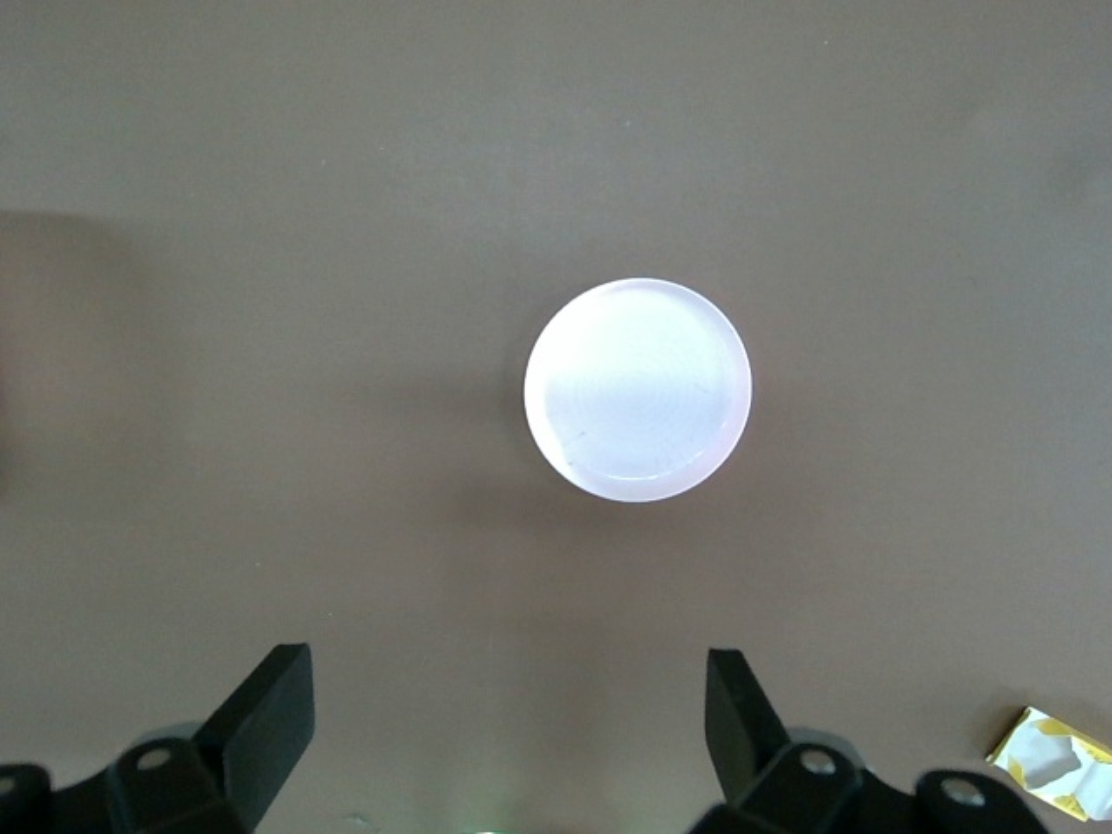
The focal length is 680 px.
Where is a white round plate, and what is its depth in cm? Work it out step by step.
Position in the image: (636, 390)
Opposite edges: (557, 470), (718, 309)
Size in the image = √((718 - 557)² + (470 - 309)²) = 228 px
True size ≈ 18.5 cm
Distance from the camera = focal length × true size / size in the image = 680 × 18.5 / 228 = 55.2 cm
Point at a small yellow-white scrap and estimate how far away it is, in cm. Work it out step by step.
Position in the image: (1053, 761)
Opposite edges: (1041, 800), (1082, 733)
Size in the image = √((1082 - 1041)² + (800 - 733)²) = 79 px
True size ≈ 7.4 cm
Distance from the camera = focal length × true size / size in the image = 680 × 7.4 / 79 = 63.7 cm
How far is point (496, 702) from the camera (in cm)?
62.8
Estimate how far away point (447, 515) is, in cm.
58.8
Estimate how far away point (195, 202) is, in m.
0.531
